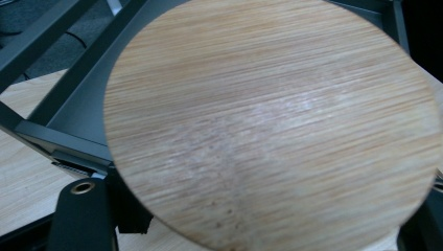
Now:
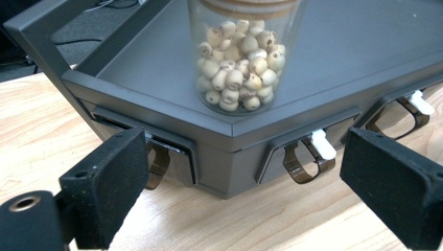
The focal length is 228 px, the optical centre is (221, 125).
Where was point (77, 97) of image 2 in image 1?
[34, 143]
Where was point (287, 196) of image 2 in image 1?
hidden
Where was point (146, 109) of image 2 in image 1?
[103, 158]
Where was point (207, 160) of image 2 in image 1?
hidden
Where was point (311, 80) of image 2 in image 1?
hidden
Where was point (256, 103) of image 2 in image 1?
hidden
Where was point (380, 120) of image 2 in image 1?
hidden
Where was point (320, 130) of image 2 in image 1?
hidden
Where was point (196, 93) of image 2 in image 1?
hidden
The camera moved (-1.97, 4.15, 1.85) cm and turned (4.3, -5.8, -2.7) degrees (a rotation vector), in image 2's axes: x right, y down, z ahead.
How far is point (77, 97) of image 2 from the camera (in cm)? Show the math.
Match in image 1: (34, 143)
Lens distortion: small
With the camera's turn undone = (34, 143) rotated by (-4.3, 5.8, 2.7) degrees = (68, 151)
Disparity in y = 151 - 97 = 54 px
Pixels from centre = 151 - 125 = 26 px
Depth = (focal length · move down - pixels from centre · move ahead) / disparity = (228 · 4.15 - 26 · 1.85) / 54 = (946.2 - 48.1) / 54 = 898.1 / 54 = 16.6 cm
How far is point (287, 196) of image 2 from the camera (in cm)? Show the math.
Match in image 1: hidden, so can't triangulate
Depth by eye ≈ 25.5 cm
